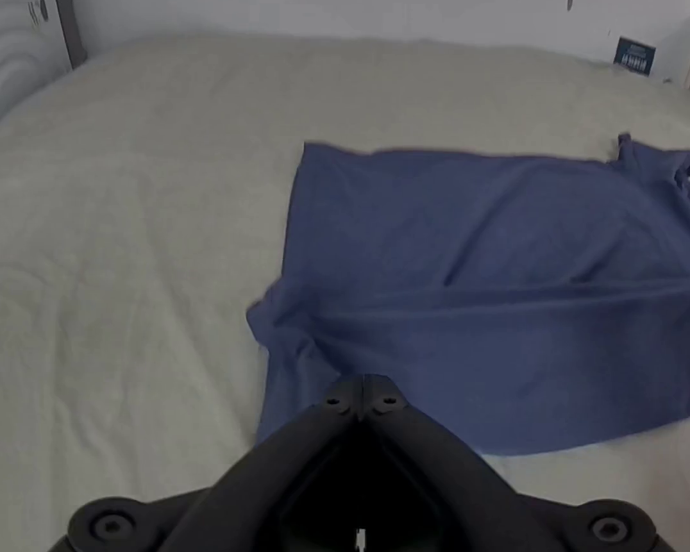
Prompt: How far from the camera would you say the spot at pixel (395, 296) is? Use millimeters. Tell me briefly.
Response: Looks like 290 mm.

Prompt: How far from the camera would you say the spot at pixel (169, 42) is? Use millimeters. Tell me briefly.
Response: Looks like 784 mm.

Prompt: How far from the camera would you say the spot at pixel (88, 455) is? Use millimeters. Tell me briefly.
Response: Looks like 196 mm.

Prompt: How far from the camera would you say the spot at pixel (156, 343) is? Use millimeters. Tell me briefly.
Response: Looks like 256 mm.

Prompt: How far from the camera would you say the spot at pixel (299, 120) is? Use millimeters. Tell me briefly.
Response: Looks like 470 mm.

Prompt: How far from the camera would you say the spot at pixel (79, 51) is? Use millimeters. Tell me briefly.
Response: Looks like 882 mm.

